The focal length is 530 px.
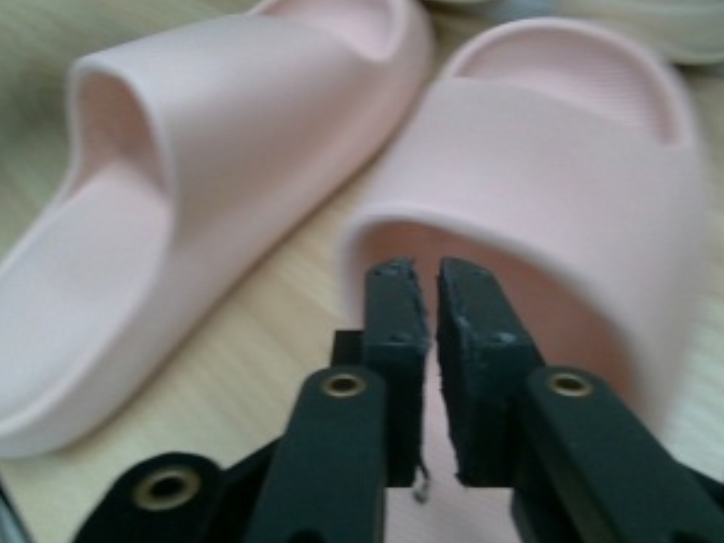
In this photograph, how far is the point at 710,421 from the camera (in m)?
0.156

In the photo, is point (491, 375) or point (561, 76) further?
point (561, 76)

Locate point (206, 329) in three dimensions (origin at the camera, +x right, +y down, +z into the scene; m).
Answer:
(-0.065, 0.024, 0.223)

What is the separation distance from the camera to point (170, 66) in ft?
0.583

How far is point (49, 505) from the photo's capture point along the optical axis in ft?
0.680

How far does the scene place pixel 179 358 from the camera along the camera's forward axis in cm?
22.0

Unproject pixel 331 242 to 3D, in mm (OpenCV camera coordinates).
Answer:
(-13, -12, 224)

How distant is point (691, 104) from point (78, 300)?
0.260m

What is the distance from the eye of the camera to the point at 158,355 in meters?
0.215

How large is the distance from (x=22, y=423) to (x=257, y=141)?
0.135 m

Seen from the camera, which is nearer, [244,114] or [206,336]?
[244,114]

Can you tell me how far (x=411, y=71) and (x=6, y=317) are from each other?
0.653ft

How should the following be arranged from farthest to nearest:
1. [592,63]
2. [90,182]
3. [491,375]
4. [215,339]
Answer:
[90,182] > [215,339] > [592,63] > [491,375]

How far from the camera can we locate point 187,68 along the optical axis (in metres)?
0.178

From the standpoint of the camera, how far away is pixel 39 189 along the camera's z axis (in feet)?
0.962

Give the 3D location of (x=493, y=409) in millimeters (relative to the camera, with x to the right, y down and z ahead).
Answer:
(19, 20, 74)

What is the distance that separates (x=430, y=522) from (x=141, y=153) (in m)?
0.193

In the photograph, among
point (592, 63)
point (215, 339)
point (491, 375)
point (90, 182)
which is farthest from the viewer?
point (90, 182)

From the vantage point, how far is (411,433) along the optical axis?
3.05 inches

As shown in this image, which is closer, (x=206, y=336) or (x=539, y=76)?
(x=539, y=76)

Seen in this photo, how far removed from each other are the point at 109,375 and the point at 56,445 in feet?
0.117

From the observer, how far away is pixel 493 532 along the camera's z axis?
0.160 metres

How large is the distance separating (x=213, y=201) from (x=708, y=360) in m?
0.175
